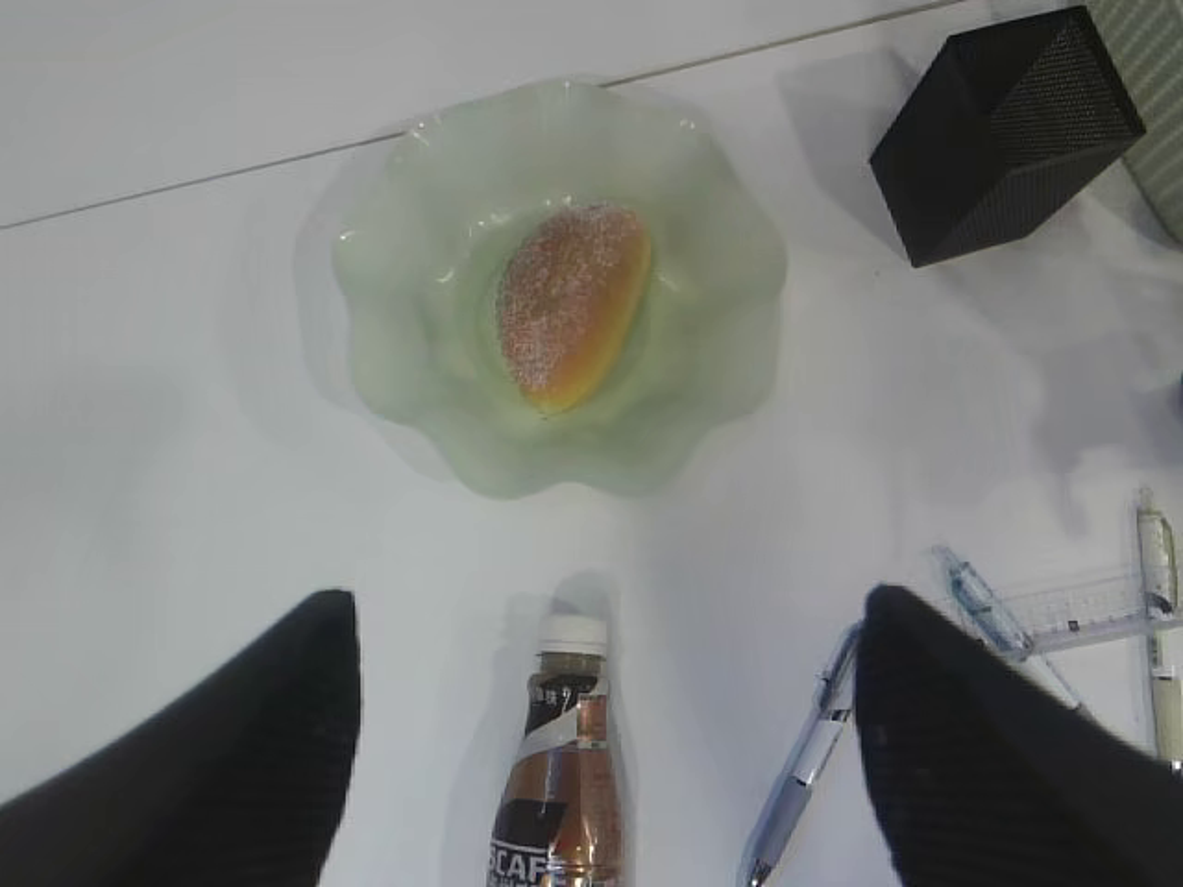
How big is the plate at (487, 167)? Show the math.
Real span ≈ 21.5 cm
Opposite edges: (343, 294), (783, 281)
Span in pixels = √((783 − 343)² + (294 − 281)²) = 440 px
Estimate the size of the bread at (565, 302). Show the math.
Real span ≈ 10.5 cm
Opposite edges: (529, 400), (604, 203)
Span in pixels = √((604 − 529)² + (400 − 203)²) = 211 px
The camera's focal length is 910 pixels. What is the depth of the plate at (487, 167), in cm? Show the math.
Depth = focal length × real span / span in pixels = 910 × 21.5 / 440 = 44.5 cm
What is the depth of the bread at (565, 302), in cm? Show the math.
Depth = focal length × real span / span in pixels = 910 × 10.5 / 211 = 45.3 cm
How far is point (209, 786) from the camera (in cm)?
7.7
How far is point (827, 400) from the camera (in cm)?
48.9
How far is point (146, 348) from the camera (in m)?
0.48
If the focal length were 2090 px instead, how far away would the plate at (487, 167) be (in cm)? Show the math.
Depth = focal length × real span / span in pixels = 2090 × 21.5 / 440 = 102.1 cm
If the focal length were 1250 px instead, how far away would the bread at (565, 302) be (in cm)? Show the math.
Depth = focal length × real span / span in pixels = 1250 × 10.5 / 211 = 62.2 cm
